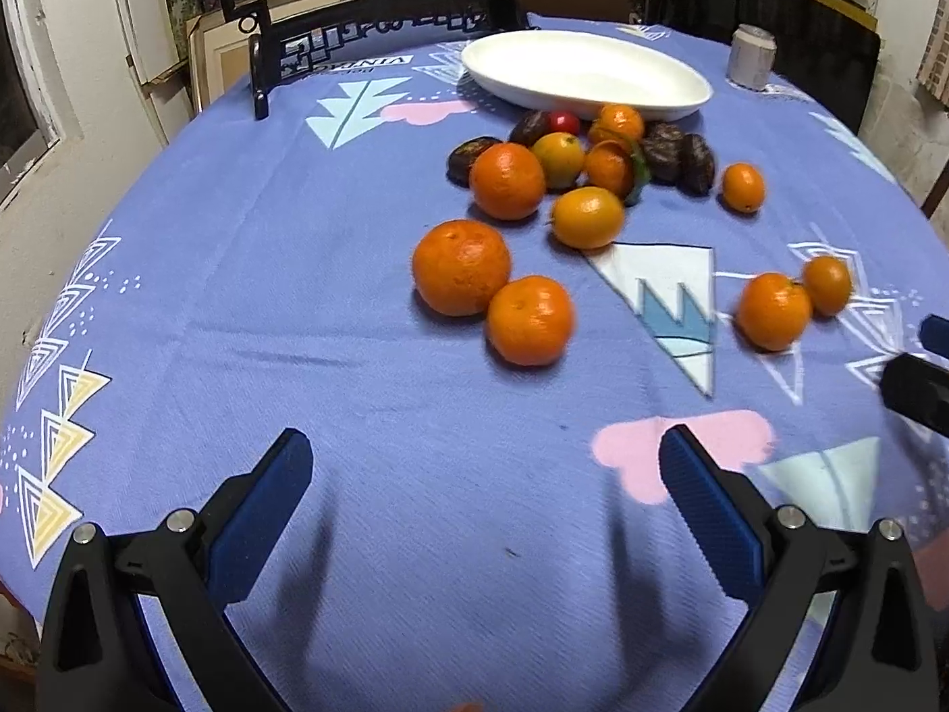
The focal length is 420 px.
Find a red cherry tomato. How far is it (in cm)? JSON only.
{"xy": [563, 122], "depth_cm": 28.3}
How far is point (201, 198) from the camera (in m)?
0.28
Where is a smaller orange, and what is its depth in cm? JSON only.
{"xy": [825, 275], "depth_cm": 18.4}
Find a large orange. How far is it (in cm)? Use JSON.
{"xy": [462, 263], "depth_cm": 17.6}
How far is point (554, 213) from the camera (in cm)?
21.8
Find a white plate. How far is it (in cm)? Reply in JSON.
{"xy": [552, 70], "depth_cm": 40.6}
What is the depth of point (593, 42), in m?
0.43
